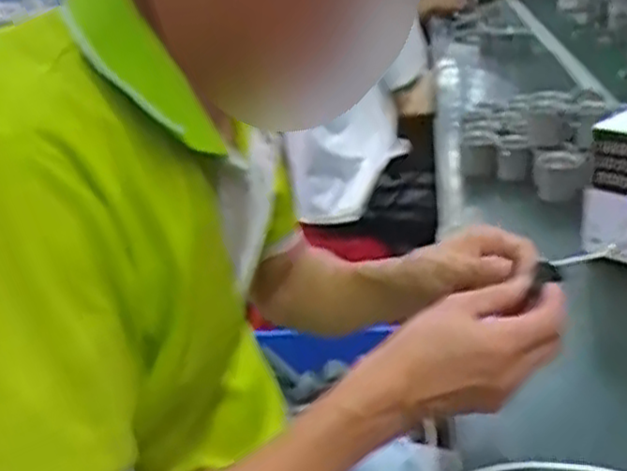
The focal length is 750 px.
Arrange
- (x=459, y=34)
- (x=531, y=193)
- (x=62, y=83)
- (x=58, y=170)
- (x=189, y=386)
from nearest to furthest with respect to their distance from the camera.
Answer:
(x=62, y=83)
(x=58, y=170)
(x=189, y=386)
(x=531, y=193)
(x=459, y=34)

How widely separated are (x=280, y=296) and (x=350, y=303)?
0.084m

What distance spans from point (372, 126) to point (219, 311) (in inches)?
37.91

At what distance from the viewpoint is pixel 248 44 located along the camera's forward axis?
0.452 metres

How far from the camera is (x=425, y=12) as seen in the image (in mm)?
2079

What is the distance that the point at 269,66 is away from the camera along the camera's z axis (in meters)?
0.497

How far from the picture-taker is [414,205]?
150.3 cm

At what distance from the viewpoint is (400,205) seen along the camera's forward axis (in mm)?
1486

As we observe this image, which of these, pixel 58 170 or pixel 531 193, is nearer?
pixel 58 170

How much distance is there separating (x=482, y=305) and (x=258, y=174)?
0.715 ft

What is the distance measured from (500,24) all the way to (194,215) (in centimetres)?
170.1

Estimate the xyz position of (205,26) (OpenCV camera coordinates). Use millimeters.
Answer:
(-55, -106, 387)

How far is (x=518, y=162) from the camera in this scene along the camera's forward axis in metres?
1.054

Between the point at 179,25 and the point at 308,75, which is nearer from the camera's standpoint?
the point at 179,25

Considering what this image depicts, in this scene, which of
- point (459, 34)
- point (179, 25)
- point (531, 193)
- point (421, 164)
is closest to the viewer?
point (179, 25)

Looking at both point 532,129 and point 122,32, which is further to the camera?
point 532,129

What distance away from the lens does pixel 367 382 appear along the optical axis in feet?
1.466

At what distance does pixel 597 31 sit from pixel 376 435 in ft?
6.021

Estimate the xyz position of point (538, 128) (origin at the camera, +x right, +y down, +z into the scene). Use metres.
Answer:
(0.311, -0.148, 1.032)

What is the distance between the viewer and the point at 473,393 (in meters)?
0.448

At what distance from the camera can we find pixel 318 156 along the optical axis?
1.392 meters

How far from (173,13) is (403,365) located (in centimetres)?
23.9

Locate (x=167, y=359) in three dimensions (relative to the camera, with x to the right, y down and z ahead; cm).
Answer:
(-9.3, 7.9, 48.2)
